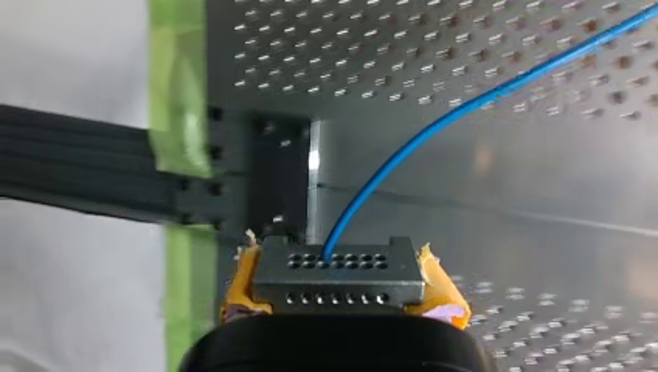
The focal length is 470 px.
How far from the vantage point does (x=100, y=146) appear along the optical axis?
0.417 meters

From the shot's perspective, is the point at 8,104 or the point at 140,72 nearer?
the point at 140,72

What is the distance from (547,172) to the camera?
298 mm

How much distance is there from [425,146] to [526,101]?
2.67 inches

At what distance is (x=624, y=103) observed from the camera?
0.908ft

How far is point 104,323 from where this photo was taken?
0.453 metres

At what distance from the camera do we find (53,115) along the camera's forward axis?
1.390ft

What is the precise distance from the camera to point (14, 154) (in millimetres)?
453

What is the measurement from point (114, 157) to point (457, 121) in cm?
29.5

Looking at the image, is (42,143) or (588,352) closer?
(588,352)

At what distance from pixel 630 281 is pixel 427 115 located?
165 mm

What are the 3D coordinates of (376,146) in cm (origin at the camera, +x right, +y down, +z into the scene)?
(3.2, -3.7, 33.0)

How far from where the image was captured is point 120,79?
0.388 m

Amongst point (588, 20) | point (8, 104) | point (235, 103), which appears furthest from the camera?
point (8, 104)

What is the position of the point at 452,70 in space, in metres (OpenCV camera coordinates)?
(0.079, -0.083, 0.304)

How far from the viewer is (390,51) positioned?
314 mm

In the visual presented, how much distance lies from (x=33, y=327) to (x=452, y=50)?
0.497m
